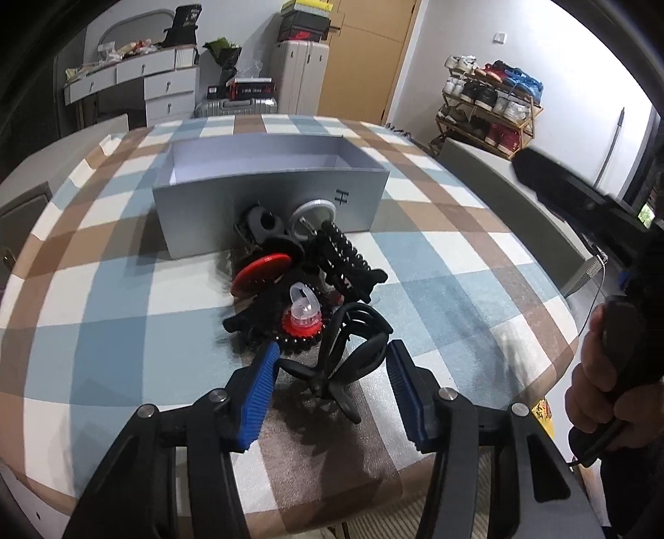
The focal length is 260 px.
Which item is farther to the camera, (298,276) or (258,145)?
(258,145)

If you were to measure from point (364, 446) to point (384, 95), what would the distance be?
106.12 inches

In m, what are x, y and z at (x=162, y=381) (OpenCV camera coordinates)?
(-0.097, 0.056, 0.115)

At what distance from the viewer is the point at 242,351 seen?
140 mm

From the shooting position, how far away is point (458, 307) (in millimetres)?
198

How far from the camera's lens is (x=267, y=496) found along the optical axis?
0.292 ft

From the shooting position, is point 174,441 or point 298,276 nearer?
point 174,441

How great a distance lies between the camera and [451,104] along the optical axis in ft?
4.47

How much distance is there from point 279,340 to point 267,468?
0.236 feet

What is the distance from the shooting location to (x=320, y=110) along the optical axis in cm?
190.7

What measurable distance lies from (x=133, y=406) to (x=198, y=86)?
6.082 feet

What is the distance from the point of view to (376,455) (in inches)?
4.45

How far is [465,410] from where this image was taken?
0.07 meters

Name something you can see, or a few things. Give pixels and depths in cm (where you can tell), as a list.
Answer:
- open grey box (266, 195): 16.9 cm
- silver ring (313, 210)
- red disc clip (262, 270): 14.2 cm

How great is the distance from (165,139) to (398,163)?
43.4 cm

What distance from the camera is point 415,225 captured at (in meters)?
0.27

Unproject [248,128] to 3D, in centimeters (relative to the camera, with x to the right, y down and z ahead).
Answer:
(-16.4, -30.4, 41.4)

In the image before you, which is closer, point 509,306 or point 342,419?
point 342,419
